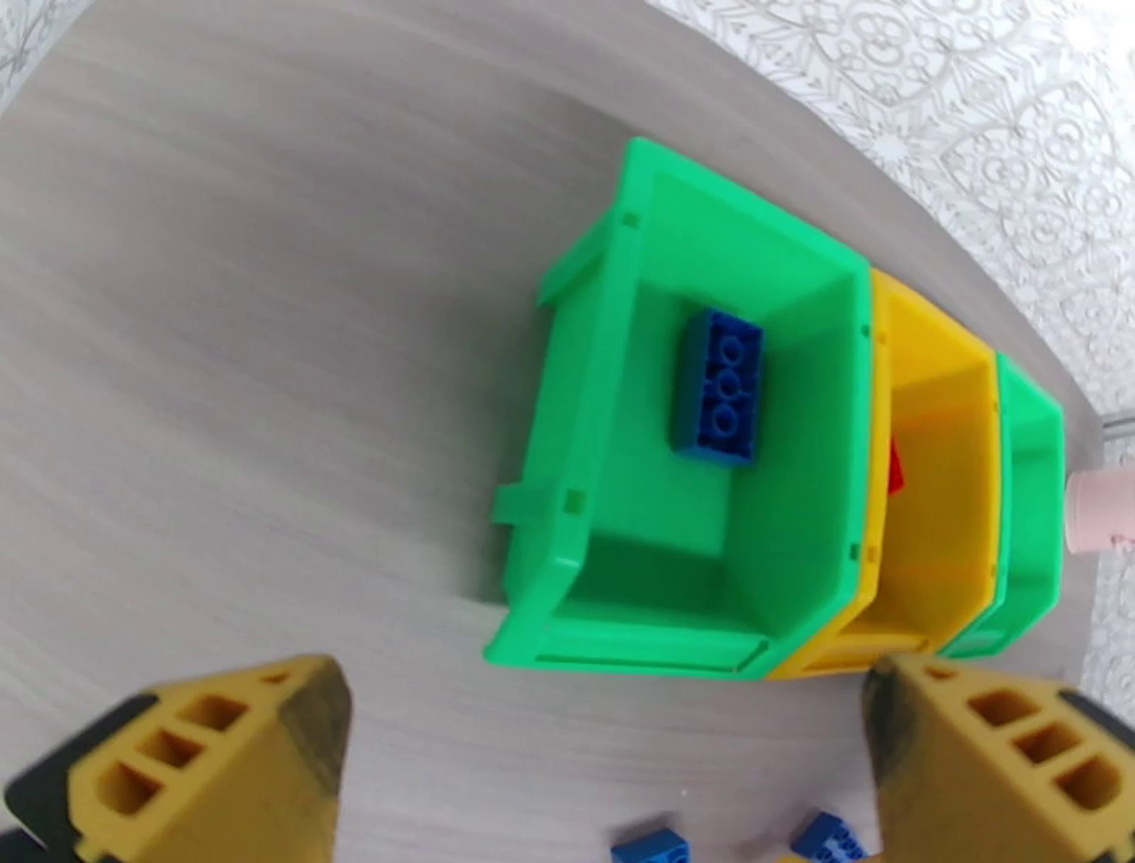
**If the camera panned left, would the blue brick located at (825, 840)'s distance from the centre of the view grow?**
Yes

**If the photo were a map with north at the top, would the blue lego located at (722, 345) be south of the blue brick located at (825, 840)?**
No

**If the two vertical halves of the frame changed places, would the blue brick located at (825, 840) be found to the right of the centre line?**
No

